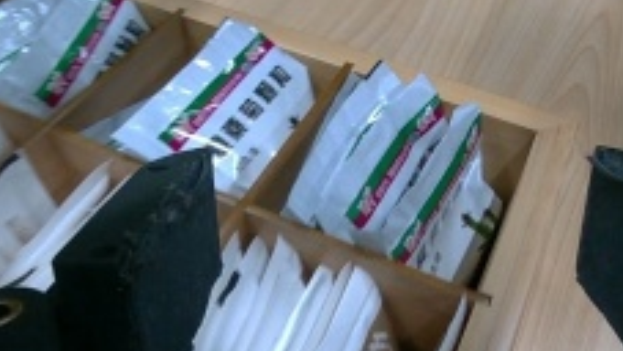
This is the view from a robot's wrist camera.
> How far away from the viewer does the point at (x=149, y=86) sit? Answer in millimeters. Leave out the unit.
225
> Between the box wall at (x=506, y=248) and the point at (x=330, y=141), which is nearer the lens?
box wall at (x=506, y=248)
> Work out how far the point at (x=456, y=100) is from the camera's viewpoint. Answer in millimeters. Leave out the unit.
196
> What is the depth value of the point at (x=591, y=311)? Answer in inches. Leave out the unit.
8.9
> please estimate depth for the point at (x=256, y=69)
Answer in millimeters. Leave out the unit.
206
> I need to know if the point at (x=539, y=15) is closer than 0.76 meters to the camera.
Yes.
